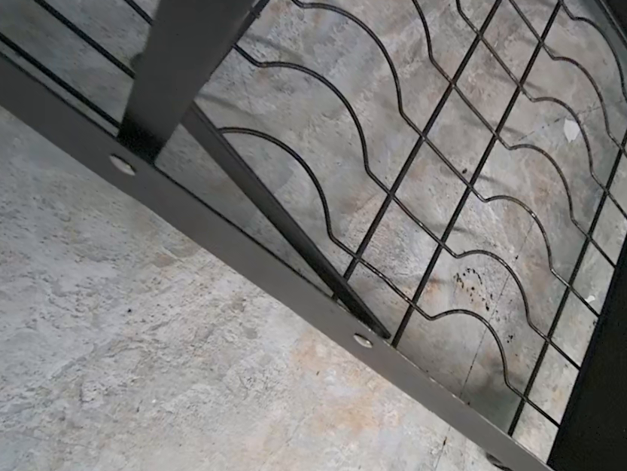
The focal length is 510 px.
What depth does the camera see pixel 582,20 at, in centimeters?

32.9

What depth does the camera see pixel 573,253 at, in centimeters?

30.9

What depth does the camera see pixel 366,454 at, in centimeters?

24.8

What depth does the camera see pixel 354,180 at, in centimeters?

25.4

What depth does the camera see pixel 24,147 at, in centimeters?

21.5

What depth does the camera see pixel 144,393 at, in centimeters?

21.8

